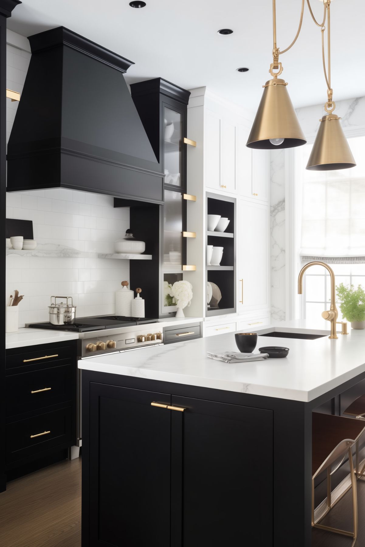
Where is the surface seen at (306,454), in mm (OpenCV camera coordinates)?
(392, 575, 1578)

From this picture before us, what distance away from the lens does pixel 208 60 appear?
4273 mm

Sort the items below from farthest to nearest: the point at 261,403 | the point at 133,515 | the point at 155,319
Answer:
the point at 155,319
the point at 133,515
the point at 261,403

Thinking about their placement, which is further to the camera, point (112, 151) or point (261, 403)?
point (112, 151)

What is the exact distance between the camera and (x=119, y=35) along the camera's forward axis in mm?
3789

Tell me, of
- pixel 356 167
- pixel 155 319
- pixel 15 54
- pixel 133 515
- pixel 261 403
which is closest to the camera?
pixel 261 403

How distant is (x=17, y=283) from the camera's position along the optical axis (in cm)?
379

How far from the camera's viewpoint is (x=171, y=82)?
4.73m

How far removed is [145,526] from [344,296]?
6.77 feet

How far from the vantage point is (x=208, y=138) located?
5004mm

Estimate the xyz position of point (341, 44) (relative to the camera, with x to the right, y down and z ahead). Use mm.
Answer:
(1292, -1866, 4051)

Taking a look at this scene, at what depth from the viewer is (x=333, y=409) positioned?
9.46 feet

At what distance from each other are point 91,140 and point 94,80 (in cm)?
54

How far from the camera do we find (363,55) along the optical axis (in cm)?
429

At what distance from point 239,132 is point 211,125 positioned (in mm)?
567

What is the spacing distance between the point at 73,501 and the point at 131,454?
1213 millimetres

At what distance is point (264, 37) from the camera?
3867 millimetres

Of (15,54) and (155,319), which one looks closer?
(15,54)

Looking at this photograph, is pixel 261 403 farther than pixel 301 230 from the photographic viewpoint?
No

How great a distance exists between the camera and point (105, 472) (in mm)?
2049

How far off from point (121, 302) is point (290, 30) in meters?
2.64

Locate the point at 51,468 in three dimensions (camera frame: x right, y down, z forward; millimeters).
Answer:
(-910, 1356, 3463)

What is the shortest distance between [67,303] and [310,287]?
3150 mm
